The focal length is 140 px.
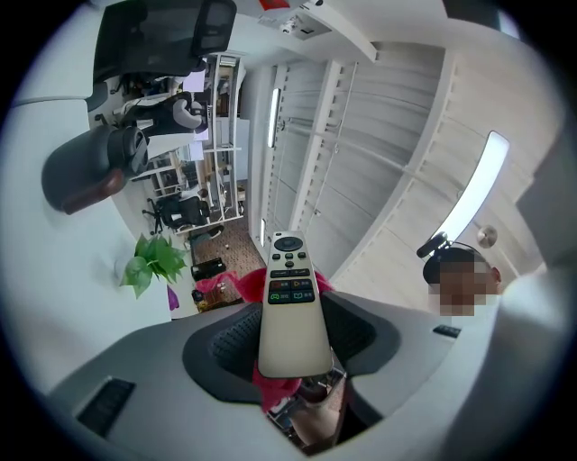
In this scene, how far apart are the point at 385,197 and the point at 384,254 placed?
0.82 metres

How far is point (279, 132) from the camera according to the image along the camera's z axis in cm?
286.5

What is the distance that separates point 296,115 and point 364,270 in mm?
3206

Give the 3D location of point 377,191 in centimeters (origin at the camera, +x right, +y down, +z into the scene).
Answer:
(117.8, -50.2, 163.2)

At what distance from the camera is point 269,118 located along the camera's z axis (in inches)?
114.80

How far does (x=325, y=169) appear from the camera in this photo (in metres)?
2.22

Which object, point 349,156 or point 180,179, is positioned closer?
point 349,156

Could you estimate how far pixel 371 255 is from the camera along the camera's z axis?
191.4 centimetres

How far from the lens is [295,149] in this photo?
267.2 centimetres

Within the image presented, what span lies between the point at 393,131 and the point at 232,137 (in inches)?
116.39

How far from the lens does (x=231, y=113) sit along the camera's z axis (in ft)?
7.25

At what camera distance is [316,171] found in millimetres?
2374

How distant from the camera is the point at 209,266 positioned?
4094 mm

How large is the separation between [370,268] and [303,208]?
1.80 meters

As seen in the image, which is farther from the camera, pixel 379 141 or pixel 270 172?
pixel 270 172

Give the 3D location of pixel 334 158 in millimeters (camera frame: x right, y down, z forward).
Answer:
(706, -1143, 2010)

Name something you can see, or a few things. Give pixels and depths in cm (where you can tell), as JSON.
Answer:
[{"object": "long beige remote control", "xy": [290, 302], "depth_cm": 9.3}, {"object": "pink cloth", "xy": [242, 284]}]

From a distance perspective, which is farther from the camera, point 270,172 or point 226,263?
point 226,263
